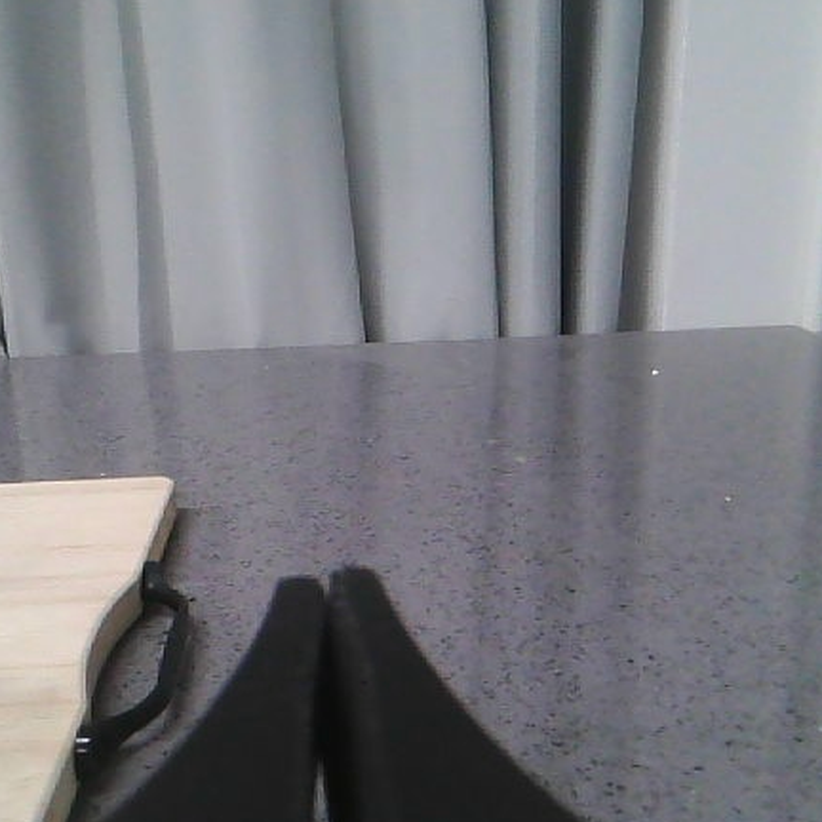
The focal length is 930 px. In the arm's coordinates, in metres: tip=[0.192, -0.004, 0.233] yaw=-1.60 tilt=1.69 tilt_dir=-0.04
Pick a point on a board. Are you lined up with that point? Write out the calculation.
Board: at (8, 581)
Going straight down, the gripper lands: below the image
Gap right in the image ≈ -0.131 m
Gap up in the image ≈ 0.221 m
Image right, in the arm's axes = (cos(yaw), sin(yaw)) = (cos(-1.60), sin(-1.60)) = (-0.029, -1.000)
Image up, in the arm's axes = (-sin(yaw), cos(yaw)) = (1.000, -0.029)
Move = gap right × image right + gap up × image up = -0.131 × (-0.029, -1.000) + 0.221 × (1.000, -0.029) = (0.225, 0.125) m
New position = tip + move = (0.192, -0.004) + (0.225, 0.125) = (0.417, 0.121) m
Length of the move = √(0.225² + 0.125²) = 0.257 m
Lined up (within 0.02 m)? 0.257 ≥ 0.02, so no
